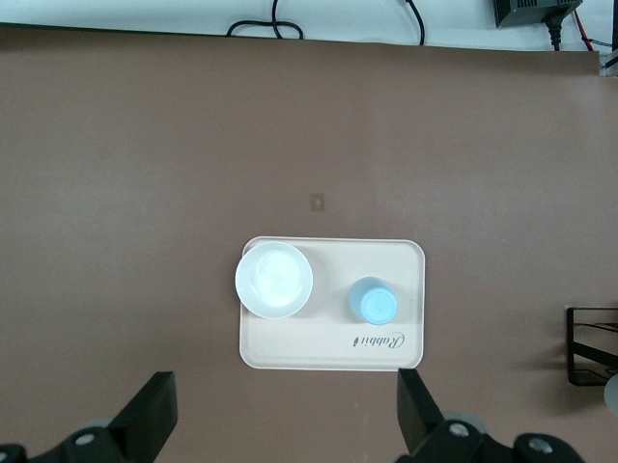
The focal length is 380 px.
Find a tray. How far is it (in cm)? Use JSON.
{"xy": [323, 337], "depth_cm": 62.8}
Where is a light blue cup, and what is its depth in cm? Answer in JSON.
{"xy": [372, 301], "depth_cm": 54.6}
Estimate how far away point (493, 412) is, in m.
0.63
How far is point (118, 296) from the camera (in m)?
0.63
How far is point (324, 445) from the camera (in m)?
0.62
